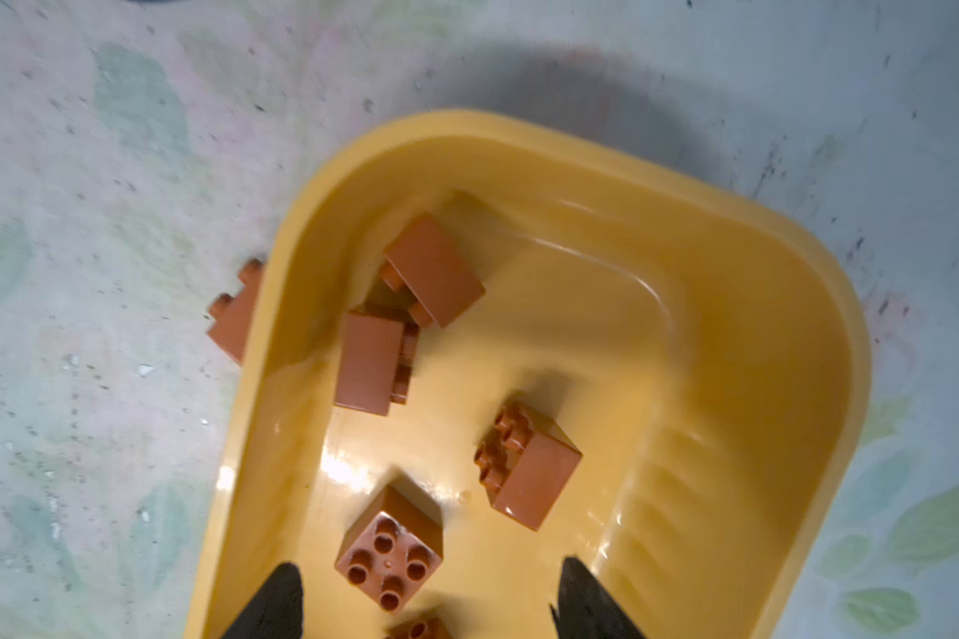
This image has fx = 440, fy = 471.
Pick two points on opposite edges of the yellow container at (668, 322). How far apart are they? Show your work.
Physical size ≈ 17.0 cm
Edges: (242, 379), (827, 508)
Size in the image = √((827 − 242)² + (508 − 379)²) = 599 px
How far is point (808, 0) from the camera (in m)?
0.162
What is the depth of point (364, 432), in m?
0.184
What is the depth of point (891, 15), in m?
0.163
